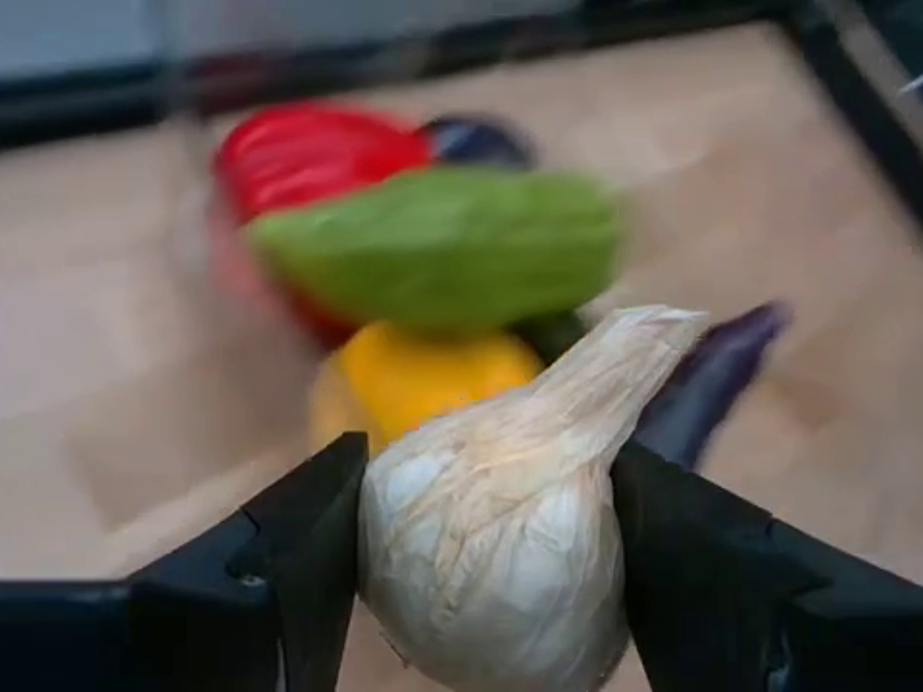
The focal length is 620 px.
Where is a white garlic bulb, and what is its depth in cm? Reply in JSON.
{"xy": [491, 541], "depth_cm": 8.5}
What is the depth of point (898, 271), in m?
0.50
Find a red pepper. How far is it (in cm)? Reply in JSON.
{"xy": [308, 152], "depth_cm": 20.0}
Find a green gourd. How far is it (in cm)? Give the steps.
Location: (456, 250)
Edge pixels: (435, 168), (435, 333)
Apparent span = 333 - 168 = 165 px
Physical span ≈ 4.4 cm
Depth = focal length * physical span / apparent span = 620 * 4.4 / 165 = 16.5 cm
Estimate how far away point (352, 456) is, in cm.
9.5
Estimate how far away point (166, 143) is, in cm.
26.1
